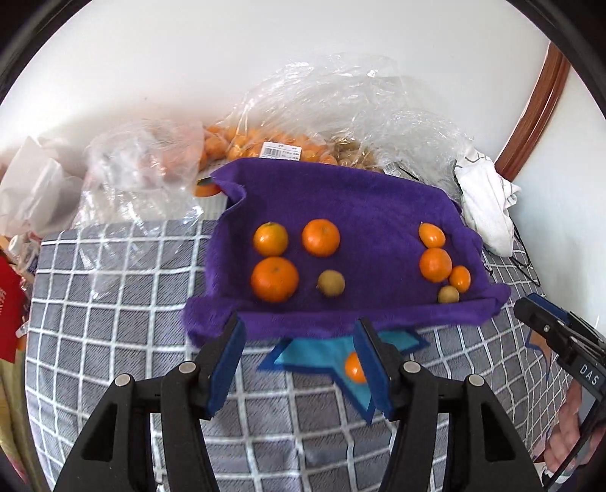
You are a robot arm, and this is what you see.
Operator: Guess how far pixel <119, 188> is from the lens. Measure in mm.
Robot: 207 millimetres
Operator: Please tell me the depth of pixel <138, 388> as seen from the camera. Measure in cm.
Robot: 6.1 centimetres
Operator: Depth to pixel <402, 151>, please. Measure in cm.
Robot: 34.2 centimetres
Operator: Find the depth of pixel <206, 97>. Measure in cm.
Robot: 29.3 centimetres
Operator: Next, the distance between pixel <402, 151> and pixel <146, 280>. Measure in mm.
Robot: 421 millimetres
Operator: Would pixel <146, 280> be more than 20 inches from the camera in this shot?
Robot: no
